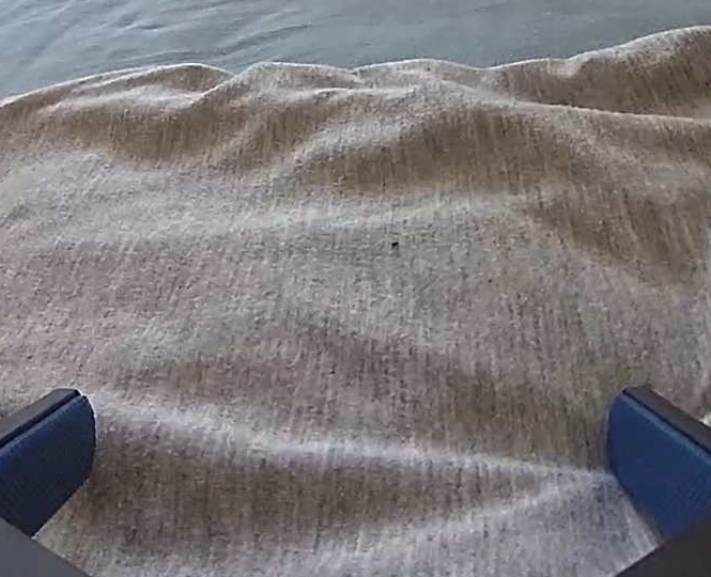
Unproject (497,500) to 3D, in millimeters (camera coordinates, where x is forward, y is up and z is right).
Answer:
(134, -37, 25)

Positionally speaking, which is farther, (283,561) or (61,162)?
(61,162)

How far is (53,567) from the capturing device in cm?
6.5

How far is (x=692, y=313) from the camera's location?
164 millimetres

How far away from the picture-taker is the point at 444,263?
0.625 ft

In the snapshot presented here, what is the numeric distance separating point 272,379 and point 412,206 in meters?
0.068

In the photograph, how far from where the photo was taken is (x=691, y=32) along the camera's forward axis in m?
0.231

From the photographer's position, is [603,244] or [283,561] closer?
[283,561]

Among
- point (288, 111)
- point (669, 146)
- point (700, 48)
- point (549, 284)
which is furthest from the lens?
point (288, 111)

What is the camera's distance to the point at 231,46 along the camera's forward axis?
0.389 meters

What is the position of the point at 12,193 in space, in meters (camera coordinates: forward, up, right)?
(0.263, 0.032, -0.122)

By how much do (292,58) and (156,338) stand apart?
0.666ft

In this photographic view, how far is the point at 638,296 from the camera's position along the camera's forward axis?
172mm

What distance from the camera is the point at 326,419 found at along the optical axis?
16.0 cm

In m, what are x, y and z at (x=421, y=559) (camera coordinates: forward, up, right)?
(0.126, -0.045, 0.011)

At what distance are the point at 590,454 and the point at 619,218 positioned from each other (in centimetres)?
7.0

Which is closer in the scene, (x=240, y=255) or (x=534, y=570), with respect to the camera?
(x=534, y=570)

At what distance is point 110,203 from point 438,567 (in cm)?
17.0

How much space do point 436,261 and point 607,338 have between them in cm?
4.7

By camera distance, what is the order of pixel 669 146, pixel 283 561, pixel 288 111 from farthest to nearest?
1. pixel 288 111
2. pixel 669 146
3. pixel 283 561

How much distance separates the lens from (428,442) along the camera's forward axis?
0.496 feet

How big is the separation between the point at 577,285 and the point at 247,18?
314 mm

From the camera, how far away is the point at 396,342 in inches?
6.81
